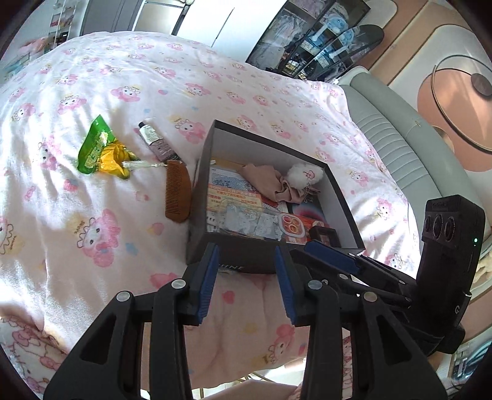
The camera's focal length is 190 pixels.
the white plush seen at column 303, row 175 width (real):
5.4 cm.
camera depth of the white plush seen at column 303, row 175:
38.5 cm.
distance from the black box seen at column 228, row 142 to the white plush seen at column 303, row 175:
17.1 cm.
